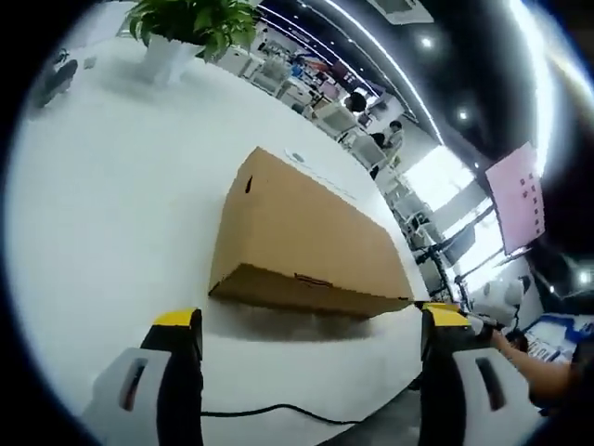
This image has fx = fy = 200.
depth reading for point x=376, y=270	0.23 metres.
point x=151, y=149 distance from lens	0.20 metres.
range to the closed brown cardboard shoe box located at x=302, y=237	0.17 metres.
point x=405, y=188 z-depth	4.20 metres.
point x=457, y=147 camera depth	4.01 metres.
